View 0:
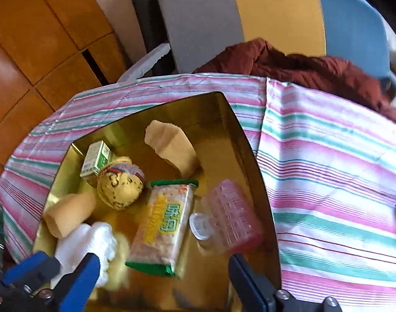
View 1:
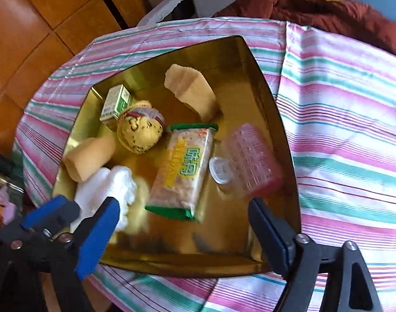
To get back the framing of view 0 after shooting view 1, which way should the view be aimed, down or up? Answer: Up.
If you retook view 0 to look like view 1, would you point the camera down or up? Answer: Down.
